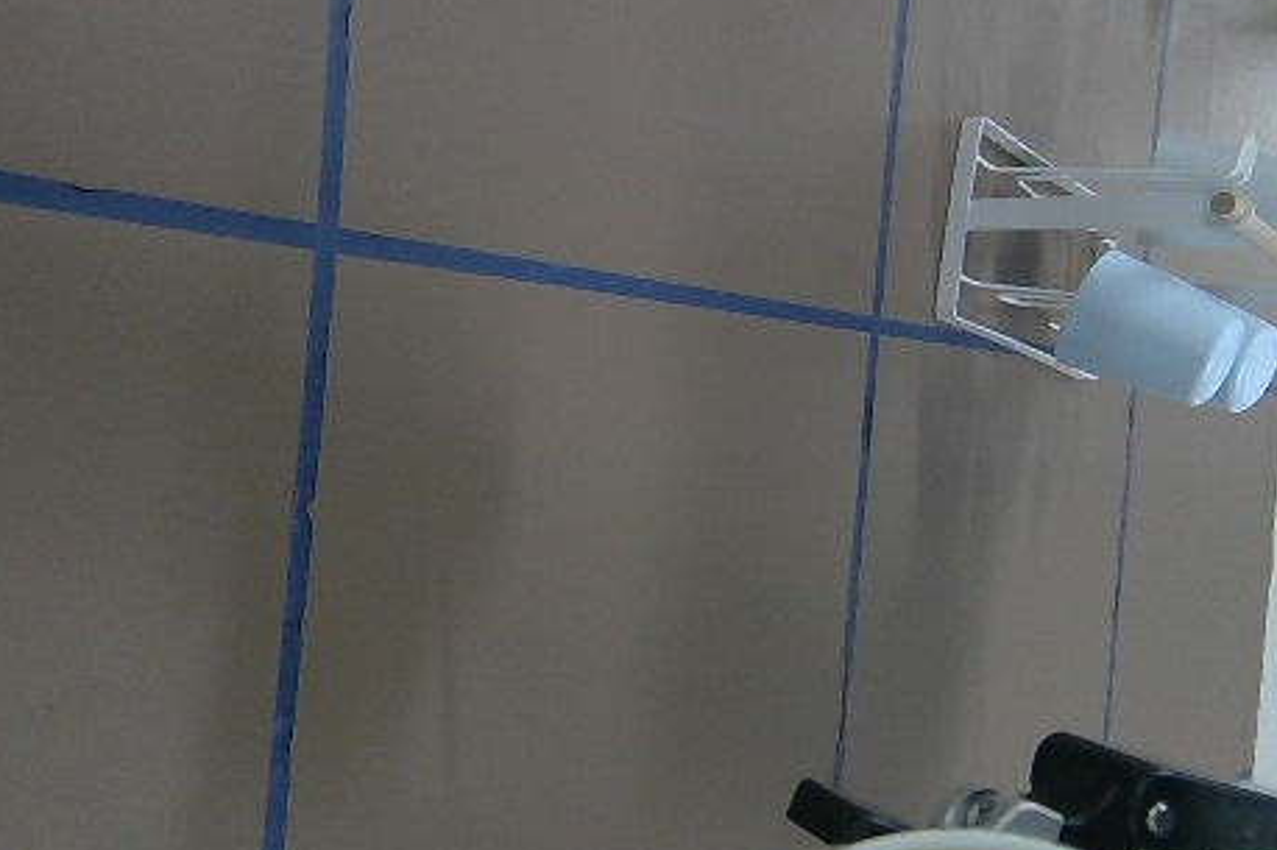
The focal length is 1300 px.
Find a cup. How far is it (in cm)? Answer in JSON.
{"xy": [1138, 324], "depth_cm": 78.7}
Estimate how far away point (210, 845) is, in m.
0.472
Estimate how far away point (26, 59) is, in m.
0.408
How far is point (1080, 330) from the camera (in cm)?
80.1
